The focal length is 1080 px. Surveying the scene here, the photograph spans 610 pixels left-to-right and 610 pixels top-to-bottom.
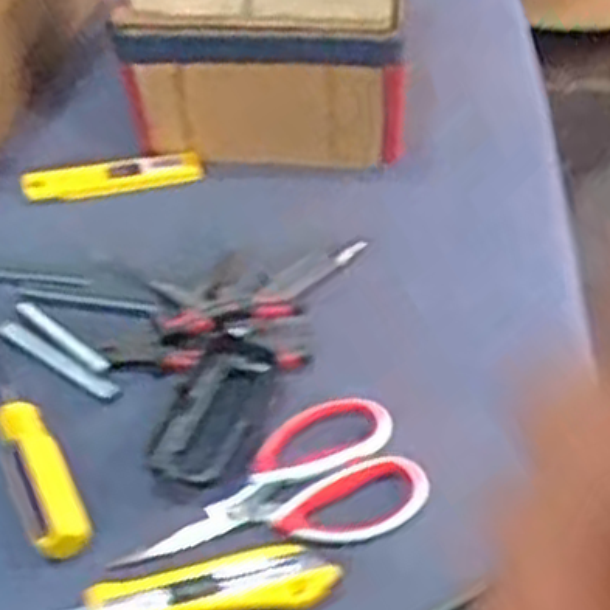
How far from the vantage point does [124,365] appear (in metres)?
0.740

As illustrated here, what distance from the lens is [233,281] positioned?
78.1 centimetres

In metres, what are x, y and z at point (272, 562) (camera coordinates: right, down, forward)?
(-0.019, 0.152, 0.632)

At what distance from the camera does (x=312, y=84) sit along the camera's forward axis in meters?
0.821

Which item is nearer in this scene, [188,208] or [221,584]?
[221,584]

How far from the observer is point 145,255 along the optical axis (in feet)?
2.687

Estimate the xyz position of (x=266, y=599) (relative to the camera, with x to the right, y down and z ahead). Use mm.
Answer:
(-23, 170, 619)

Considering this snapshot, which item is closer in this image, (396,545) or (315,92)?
(396,545)

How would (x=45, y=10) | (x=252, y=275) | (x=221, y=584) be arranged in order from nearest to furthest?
(x=221, y=584)
(x=252, y=275)
(x=45, y=10)

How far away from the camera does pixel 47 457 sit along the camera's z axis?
67.5 centimetres

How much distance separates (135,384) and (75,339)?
0.231ft

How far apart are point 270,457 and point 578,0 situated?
1548 millimetres

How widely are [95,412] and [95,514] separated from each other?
80 millimetres

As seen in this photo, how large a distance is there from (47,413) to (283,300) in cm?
17.8

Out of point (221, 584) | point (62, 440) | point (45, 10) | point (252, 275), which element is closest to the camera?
point (221, 584)

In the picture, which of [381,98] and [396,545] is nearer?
[396,545]

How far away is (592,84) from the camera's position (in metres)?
1.982

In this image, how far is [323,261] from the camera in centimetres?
78.9

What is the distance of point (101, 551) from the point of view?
64.6 centimetres

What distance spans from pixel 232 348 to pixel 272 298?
5.3cm

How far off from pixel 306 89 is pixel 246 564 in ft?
1.213

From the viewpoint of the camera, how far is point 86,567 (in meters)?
0.643

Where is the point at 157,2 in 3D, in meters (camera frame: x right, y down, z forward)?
(-0.104, -0.215, 0.788)
